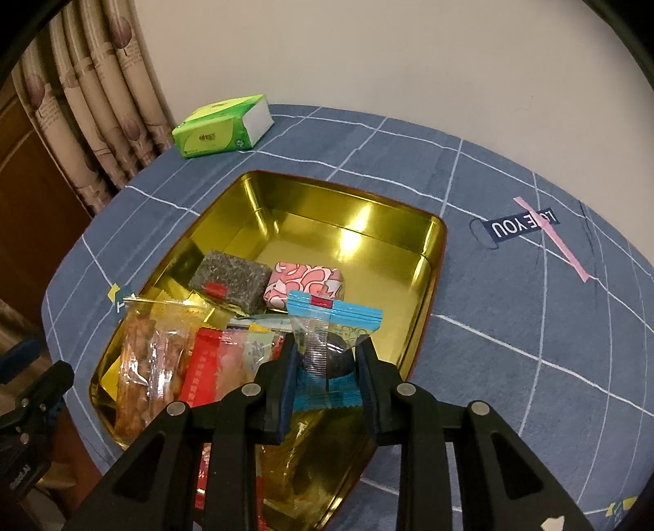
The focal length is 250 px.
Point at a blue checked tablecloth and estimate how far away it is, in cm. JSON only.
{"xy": [511, 326], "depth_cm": 15.8}
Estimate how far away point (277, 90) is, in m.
0.396
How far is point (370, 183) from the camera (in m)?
0.253
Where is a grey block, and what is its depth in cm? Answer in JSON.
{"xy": [229, 278], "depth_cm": 17.1}
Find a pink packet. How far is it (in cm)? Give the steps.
Position in the image: (303, 282)
Endpoints: (267, 284), (339, 292)
Span in the image = sqrt((339 - 267)**2 + (292 - 284)**2) = 72 px
Actual span ~ 4.9 cm
Distance from the camera = focal length * actual span / span in the image = 250 * 4.9 / 72 = 17.0 cm
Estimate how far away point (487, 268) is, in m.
0.188
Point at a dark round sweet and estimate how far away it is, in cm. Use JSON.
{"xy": [323, 322], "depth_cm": 10.8}
